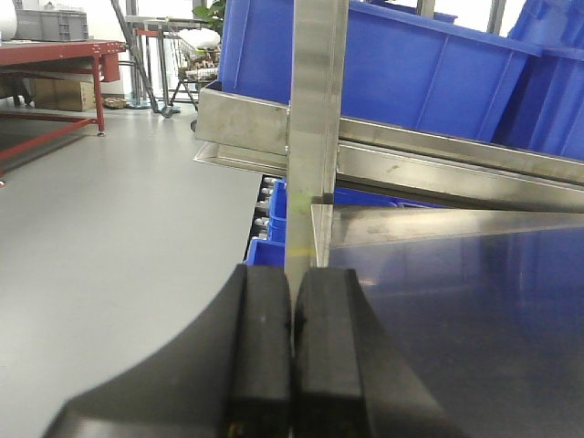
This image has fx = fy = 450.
Operator: Which is the far one, the surface at (x=299, y=34) or the surface at (x=144, y=203)?
1. the surface at (x=144, y=203)
2. the surface at (x=299, y=34)
Robot: 1. the surface at (x=144, y=203)
Operator: Quick one: depth of the surface at (x=100, y=305)?
1. 31.2in
2. 115.6in
3. 60.1in
4. 222.4in
Robot: 3. 60.1in
Operator: hey which is further back, the surface at (x=65, y=268) or the surface at (x=512, y=91)
1. the surface at (x=65, y=268)
2. the surface at (x=512, y=91)
Robot: 1. the surface at (x=65, y=268)
